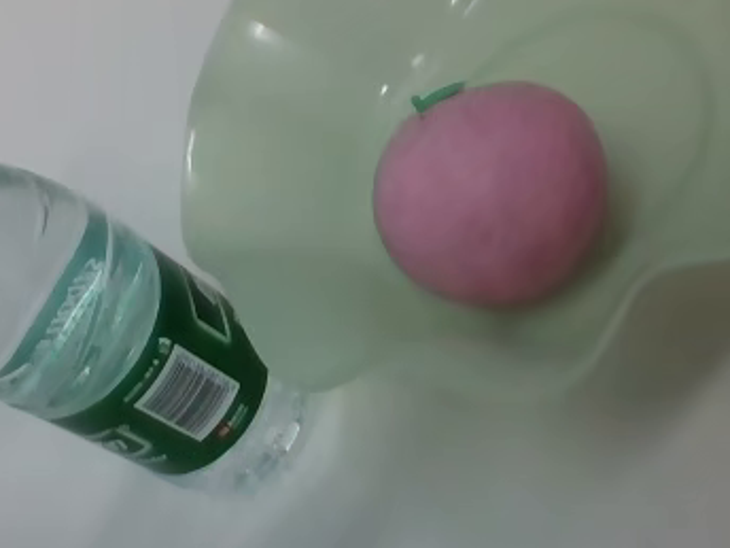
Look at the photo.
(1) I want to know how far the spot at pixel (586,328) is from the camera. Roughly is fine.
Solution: 0.37 m.
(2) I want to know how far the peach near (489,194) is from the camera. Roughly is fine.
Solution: 0.34 m.
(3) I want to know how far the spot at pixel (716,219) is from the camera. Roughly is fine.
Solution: 0.36 m.
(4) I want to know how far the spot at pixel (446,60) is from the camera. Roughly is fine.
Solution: 0.44 m.
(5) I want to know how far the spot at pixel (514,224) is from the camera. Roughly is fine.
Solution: 0.34 m.
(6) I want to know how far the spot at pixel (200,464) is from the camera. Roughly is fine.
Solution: 0.39 m.
